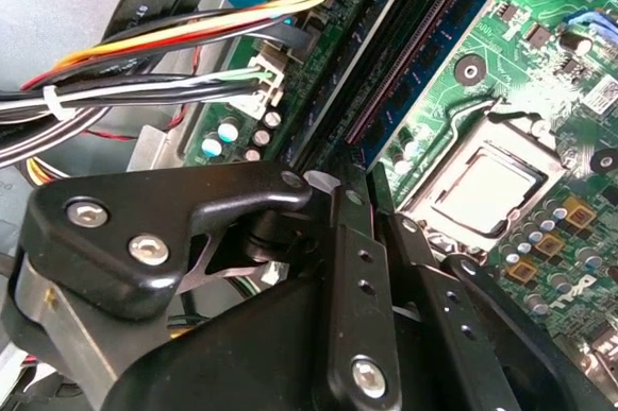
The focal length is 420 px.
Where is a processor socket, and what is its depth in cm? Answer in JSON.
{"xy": [499, 171], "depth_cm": 17.5}
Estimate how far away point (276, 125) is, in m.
0.159
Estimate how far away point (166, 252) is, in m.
0.075
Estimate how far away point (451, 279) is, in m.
0.105
